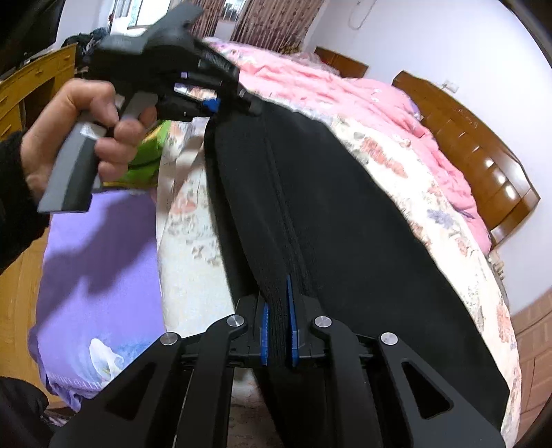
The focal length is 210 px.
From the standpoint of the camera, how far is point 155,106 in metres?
0.130

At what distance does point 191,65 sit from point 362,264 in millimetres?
203

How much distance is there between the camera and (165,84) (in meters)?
0.122

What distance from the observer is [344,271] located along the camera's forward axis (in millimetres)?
146

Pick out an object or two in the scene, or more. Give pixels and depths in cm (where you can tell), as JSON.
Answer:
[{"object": "pink blanket", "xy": [345, 96], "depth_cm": 84.4}, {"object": "floral quilt", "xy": [407, 172], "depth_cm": 39.4}, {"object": "yellow cabinet", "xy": [31, 79]}, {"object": "brown wooden headboard", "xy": [483, 165]}, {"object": "black pants", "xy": [345, 213], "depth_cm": 18.5}, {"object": "purple sheet", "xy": [96, 262], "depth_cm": 17.4}]

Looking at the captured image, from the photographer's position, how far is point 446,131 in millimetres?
1203

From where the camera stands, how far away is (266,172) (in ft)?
0.551

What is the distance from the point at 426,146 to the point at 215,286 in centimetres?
142.7

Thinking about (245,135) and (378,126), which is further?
(378,126)

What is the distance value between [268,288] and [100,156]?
0.143 meters

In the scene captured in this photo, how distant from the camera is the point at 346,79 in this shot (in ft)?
4.600

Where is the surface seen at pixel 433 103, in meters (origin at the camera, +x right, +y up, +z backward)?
(1.391, 1.115, -1.266)

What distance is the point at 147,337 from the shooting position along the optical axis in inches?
6.14

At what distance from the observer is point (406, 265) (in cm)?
17.2

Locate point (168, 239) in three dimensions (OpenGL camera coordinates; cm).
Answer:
(-8.5, -0.9, -15.1)

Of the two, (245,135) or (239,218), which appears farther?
(245,135)

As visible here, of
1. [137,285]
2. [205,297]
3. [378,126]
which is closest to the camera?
[205,297]

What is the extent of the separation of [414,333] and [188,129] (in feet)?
1.177
